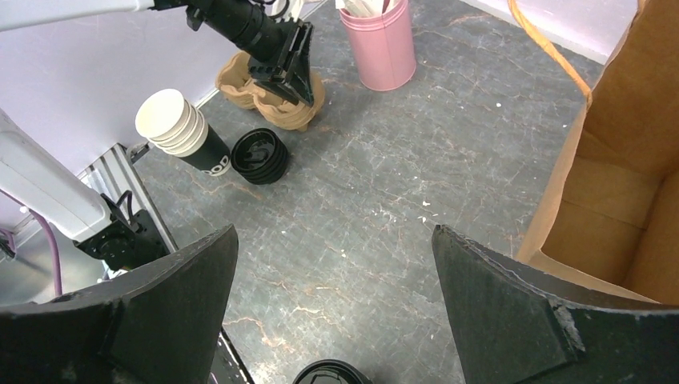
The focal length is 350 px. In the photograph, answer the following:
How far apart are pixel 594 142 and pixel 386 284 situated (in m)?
0.33

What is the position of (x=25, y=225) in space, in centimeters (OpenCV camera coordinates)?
(-67.0, 6.9, 73.5)

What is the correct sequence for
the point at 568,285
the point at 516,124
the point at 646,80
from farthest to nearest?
the point at 516,124, the point at 646,80, the point at 568,285

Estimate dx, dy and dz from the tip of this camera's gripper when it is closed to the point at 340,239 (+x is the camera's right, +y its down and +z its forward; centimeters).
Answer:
(0.6, 5.4, 37.9)

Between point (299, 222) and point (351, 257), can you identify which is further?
point (299, 222)

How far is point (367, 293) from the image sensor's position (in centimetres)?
48.5

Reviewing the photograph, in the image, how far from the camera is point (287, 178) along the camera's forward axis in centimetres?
60.2

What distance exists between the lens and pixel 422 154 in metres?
0.55

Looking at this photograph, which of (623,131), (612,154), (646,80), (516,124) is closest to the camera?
(646,80)

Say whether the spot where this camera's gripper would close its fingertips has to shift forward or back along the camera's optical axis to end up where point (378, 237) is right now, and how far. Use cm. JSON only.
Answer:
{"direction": "forward", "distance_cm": 36.4}

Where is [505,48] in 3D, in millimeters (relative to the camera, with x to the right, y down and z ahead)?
(288, -249, 591)

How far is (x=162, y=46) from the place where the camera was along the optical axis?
0.69m

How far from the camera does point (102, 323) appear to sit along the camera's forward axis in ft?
0.21

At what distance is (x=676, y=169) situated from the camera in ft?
1.33

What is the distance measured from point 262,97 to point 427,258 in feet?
1.26

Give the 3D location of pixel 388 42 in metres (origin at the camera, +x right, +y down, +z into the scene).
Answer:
(0.078, -0.230, 0.528)

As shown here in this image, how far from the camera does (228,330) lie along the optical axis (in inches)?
20.37

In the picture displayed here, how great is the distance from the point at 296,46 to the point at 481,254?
46.5cm

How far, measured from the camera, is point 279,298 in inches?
20.34

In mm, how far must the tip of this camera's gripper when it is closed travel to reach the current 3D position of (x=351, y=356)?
366

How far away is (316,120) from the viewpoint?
63.8 centimetres

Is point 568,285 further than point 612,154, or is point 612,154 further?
point 612,154

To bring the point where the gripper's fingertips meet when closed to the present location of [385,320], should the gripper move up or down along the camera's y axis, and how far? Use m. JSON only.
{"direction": "down", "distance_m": 0.154}

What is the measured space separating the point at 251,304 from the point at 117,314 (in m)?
0.49

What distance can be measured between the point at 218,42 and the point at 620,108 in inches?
28.83

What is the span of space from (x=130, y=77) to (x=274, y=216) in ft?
1.42

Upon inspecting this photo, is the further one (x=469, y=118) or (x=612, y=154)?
(x=469, y=118)
